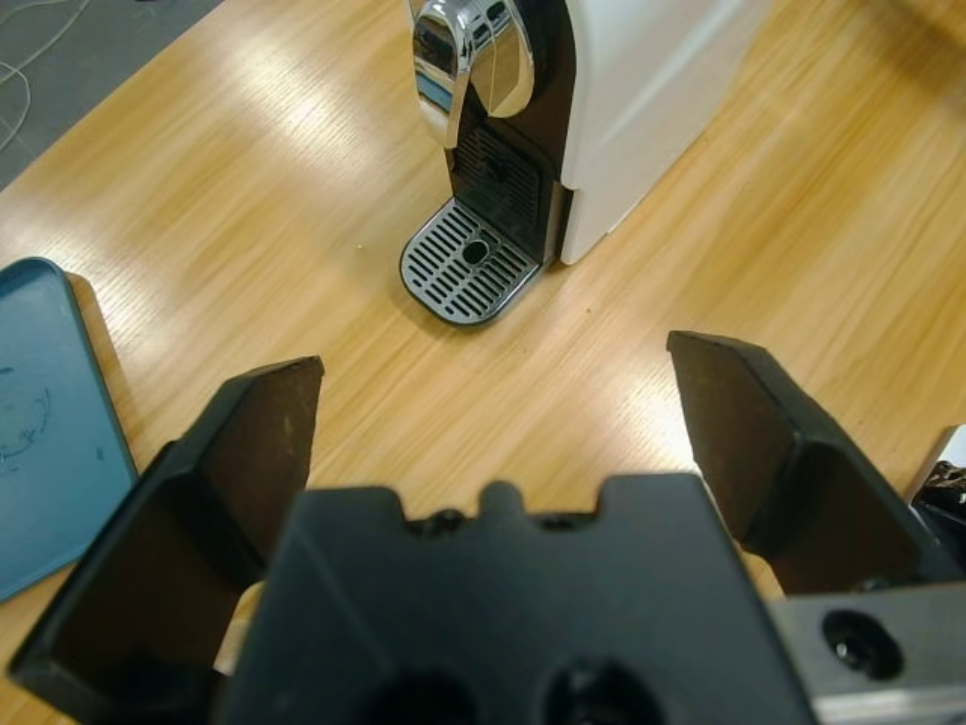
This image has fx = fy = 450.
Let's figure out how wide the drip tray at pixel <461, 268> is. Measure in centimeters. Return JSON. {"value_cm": 8.3}
